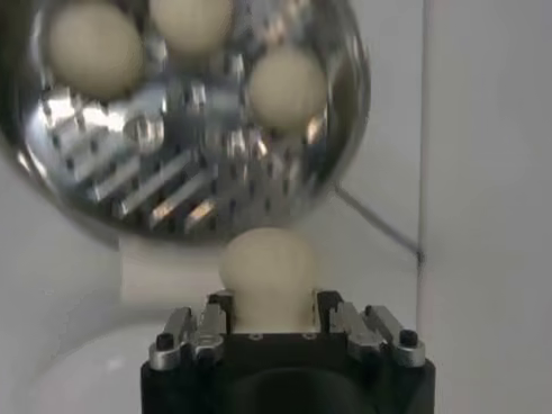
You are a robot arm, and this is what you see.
As seen in the photo, which lies farther from the camera: pixel (102, 231) or pixel (426, 114)? -> pixel (426, 114)
If I'm looking through this camera, how far away is pixel (453, 381)? -> 20.2 inches
does pixel (29, 24) exceed 6 inches in distance from the camera
(yes/no) -> yes
What depth does the camera see pixel (342, 159) at? -> 11.7 inches
pixel (111, 320) further than 7.3 inches from cam
(yes/no) -> yes
